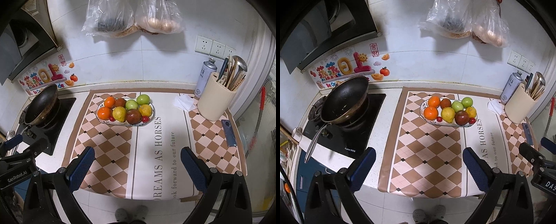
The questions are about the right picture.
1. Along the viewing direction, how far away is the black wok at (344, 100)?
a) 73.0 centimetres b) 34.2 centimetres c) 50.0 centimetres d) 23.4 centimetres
c
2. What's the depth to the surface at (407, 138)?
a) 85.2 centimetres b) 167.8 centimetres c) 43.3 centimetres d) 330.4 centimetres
c
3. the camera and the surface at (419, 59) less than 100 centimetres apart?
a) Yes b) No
a
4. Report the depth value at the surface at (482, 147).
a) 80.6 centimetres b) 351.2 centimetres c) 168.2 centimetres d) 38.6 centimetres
d
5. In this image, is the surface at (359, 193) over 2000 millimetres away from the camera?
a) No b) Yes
a
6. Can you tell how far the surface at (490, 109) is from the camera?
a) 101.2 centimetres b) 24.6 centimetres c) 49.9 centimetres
c
